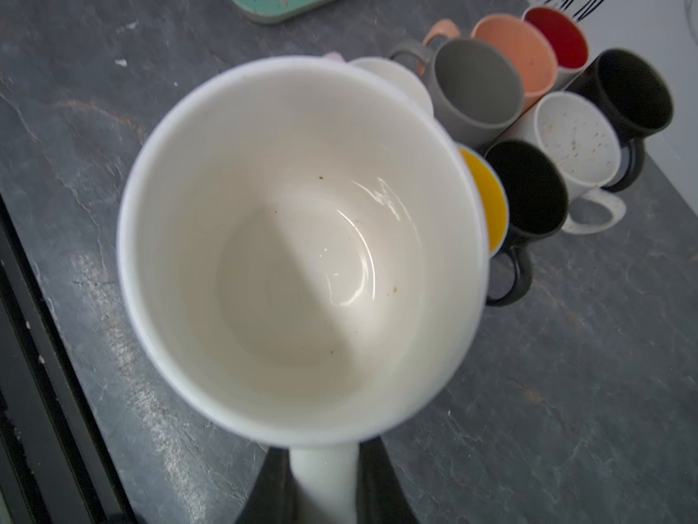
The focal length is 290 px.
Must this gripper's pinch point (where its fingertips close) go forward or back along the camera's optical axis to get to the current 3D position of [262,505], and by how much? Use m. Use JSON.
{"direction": "back", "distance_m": 0.037}

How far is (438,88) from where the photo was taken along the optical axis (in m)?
0.22

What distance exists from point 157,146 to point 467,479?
330 millimetres

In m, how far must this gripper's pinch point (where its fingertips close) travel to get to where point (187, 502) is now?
0.20

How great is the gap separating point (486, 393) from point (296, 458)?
283mm

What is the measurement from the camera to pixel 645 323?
1.218ft

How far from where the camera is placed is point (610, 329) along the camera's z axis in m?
0.36

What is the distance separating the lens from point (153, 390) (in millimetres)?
224

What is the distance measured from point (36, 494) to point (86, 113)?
0.30 meters

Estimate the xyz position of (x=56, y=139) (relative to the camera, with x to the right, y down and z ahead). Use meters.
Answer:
(-0.272, -0.107, 0.248)

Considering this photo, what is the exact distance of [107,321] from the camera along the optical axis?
226 mm

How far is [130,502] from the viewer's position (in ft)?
0.67

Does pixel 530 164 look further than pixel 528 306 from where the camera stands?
No

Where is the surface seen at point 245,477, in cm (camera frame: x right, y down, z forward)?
(-8.3, 16.0, 22.7)

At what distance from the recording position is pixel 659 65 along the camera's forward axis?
0.44m

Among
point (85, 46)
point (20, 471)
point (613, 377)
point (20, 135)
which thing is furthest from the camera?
point (613, 377)

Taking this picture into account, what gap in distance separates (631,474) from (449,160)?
0.42m

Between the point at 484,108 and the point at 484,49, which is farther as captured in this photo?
the point at 484,108

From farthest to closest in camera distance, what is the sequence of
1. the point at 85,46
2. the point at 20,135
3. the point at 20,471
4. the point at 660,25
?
the point at 660,25 > the point at 85,46 > the point at 20,135 > the point at 20,471

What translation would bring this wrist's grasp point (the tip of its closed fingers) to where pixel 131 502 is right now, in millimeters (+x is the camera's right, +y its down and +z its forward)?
(-152, 117, 110)

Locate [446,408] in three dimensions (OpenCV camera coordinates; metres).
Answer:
(0.090, 0.128, 0.284)

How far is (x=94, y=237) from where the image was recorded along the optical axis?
238 mm

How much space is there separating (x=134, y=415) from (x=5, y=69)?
0.33m

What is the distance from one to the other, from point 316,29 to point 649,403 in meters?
0.55

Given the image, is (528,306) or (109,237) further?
(528,306)

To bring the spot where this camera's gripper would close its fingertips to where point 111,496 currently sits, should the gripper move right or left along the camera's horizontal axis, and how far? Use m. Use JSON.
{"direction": "left", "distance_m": 0.166}

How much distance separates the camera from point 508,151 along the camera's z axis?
0.856 feet
